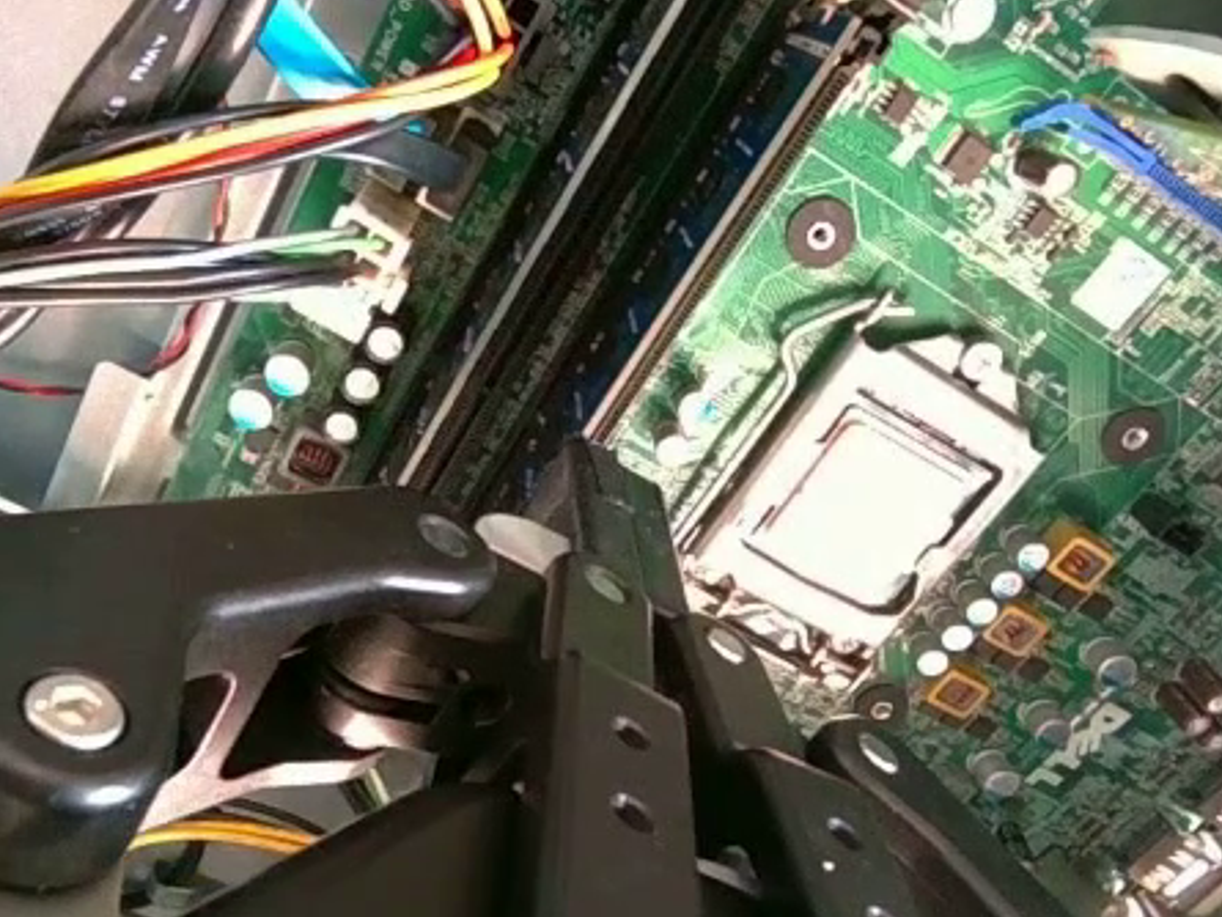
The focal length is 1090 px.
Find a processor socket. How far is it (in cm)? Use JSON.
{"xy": [899, 457], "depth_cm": 20.1}
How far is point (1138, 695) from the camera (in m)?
0.237
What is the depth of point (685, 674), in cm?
12.2
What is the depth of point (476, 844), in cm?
8.6
